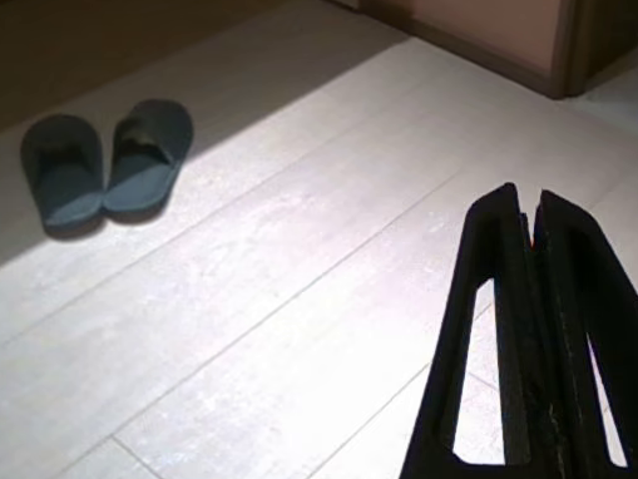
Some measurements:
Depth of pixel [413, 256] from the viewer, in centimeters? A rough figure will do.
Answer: 109 centimeters.
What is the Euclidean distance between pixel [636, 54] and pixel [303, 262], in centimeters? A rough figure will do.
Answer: 81 centimeters.
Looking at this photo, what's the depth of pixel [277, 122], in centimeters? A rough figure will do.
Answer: 133 centimeters.
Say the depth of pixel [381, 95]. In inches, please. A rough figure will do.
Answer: 54 inches.
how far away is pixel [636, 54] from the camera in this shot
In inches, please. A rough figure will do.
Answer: 57 inches.
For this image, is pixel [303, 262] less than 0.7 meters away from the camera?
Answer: No.
